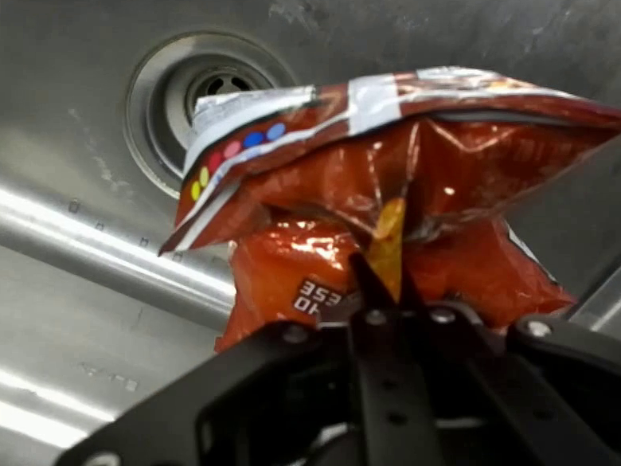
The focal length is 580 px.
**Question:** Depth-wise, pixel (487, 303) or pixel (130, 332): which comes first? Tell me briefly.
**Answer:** That would be pixel (487, 303).

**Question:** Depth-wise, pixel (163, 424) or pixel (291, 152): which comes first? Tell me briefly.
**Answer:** That would be pixel (163, 424).

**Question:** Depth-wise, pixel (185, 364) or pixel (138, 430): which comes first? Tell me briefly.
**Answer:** That would be pixel (138, 430).

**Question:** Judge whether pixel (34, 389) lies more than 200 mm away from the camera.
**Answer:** yes

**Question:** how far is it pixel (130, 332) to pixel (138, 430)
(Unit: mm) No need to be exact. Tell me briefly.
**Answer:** Looks like 296 mm.

